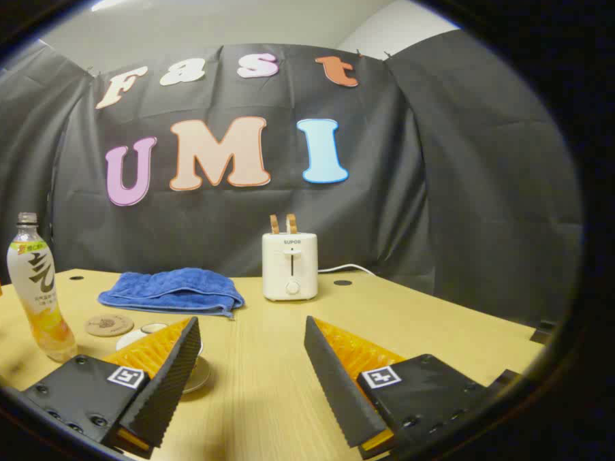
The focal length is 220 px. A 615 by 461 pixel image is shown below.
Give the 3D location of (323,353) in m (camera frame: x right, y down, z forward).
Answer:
(0.013, 0.075, 0.101)

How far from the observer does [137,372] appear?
0.161 ft

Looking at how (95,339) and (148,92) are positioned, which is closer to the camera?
(95,339)

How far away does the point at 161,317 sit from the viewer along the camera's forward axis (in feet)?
1.05

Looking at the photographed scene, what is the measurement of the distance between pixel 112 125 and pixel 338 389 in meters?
1.20

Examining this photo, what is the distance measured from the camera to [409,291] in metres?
0.54

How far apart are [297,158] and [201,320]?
0.67 metres

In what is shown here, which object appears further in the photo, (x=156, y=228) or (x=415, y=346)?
(x=156, y=228)

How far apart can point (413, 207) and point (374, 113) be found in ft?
1.60

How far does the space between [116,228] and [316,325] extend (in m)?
0.92

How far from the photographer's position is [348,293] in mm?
548

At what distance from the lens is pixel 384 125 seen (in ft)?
2.65

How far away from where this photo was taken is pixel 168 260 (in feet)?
2.27

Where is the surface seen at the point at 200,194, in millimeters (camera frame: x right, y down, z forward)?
(-376, -150, 698)

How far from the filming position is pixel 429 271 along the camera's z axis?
863mm

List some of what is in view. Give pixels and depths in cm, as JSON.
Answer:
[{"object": "white toaster", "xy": [289, 265], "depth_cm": 47.5}, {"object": "folded blue towel", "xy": [172, 291], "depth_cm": 38.6}, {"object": "round brown coaster", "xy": [109, 325], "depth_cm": 22.2}]

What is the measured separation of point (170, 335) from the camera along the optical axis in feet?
0.31

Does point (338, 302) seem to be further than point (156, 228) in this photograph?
No
